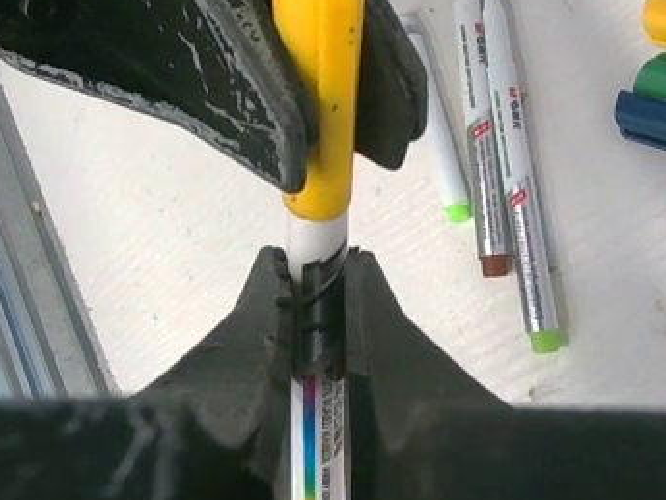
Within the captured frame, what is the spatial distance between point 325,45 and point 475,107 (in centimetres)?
17.4

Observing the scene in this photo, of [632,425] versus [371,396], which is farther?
[371,396]

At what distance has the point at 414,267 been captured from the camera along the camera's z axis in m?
0.28

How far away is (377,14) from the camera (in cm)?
10.4

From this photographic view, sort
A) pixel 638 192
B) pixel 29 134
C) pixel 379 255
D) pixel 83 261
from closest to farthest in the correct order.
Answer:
pixel 638 192 < pixel 379 255 < pixel 83 261 < pixel 29 134

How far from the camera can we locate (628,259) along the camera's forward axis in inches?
9.61

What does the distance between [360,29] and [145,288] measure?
0.28 m

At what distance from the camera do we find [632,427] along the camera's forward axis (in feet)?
0.12

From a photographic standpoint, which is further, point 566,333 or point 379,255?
point 379,255

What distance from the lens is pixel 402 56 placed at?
0.10 meters

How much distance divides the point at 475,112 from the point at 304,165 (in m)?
0.17

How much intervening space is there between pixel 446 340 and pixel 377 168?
7.0 cm

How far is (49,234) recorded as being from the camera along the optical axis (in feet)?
1.32

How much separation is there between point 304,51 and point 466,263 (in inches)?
7.35

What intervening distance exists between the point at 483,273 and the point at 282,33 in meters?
0.18

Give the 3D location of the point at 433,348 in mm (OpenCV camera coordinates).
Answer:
(13, 12, 98)

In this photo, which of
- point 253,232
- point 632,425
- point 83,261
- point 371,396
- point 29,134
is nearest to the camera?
point 632,425

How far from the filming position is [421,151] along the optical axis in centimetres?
28.2

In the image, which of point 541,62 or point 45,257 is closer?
point 541,62

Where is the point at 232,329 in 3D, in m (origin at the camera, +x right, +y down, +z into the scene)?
(-0.014, 0.011, 0.104)

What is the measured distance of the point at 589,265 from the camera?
25.1cm

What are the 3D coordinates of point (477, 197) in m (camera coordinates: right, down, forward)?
(0.051, -0.018, 0.262)

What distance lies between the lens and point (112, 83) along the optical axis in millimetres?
124
